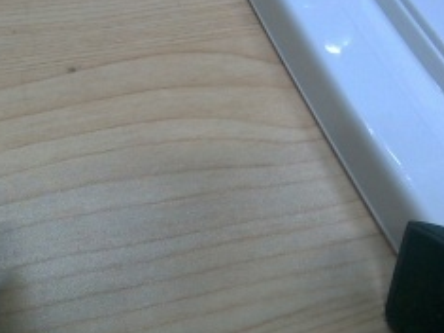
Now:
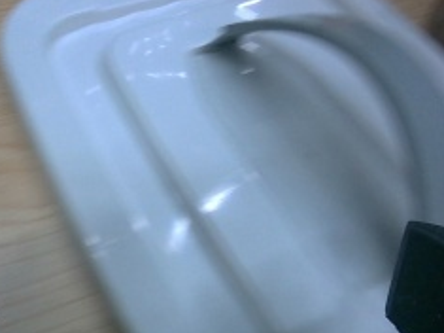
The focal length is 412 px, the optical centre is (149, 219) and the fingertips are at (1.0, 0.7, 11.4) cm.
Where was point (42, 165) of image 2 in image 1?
[298, 83]
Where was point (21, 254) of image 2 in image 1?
[283, 178]
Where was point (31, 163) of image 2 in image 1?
[285, 80]
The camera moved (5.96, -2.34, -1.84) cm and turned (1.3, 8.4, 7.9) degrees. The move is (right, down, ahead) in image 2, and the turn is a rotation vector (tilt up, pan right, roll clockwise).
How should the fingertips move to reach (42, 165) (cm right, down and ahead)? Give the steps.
Same point in image 1: (298, 83)
Lens distortion: small
Without the rotation = (298, 83) rotated by (-1.3, -8.4, -7.9) degrees = (214, 84)
Parallax in x = 214 - 42 = 172 px
Pixels from centre = 214 - 149 = 65 px
Depth = (focal length × move right - pixels from centre × move ahead) / parallax = (412 × 5.96 - 65 × (-1.84)) / 172 = (2455.52 - (-119.6)) / 172 = 2575.12 / 172 = 15.0 cm
Right of the camera = (x - centre x) × depth / focal length = (42 - 149) × 15.0 / 412 = -3.9 cm
Down from the camera = (y - centre y) × depth / focal length = (165 - 219) × 15.0 / 412 = -2.0 cm
Offset = (right, down, depth) - fingertips = (-3.9, -2.0, 15.0) - (1.0, 0.7, 11.4) = (-4.9, -2.7, 3.6) cm
Is that point where the fingertips would close? no
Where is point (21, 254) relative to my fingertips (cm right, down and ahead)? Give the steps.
Same point in image 1: (283, 178)
Lens distortion: small
Without the rotation = (283, 178) rotated by (-1.3, -8.4, -7.9) degrees = (213, 175)
Parallax in x = 213 - 21 = 192 px
Pixels from centre = 213 - 149 = 64 px
Depth = (focal length × move right - pixels from centre × move ahead) / parallax = (412 × 5.96 - 64 × (-1.84)) / 192 = (2455.52 - (-117.76)) / 192 = 2573.28 / 192 = 13.4 cm
Right of the camera = (x - centre x) × depth / focal length = (21 - 149) × 13.4 / 412 = -4.2 cm
Down from the camera = (y - centre y) × depth / focal length = (254 - 219) × 13.4 / 412 = 1.1 cm
Offset = (right, down, depth) - fingertips = (-4.2, 1.1, 13.4) - (1.0, 0.7, 11.4) = (-5.2, 0.4, 2.0) cm
Is that point where the fingertips would close? no
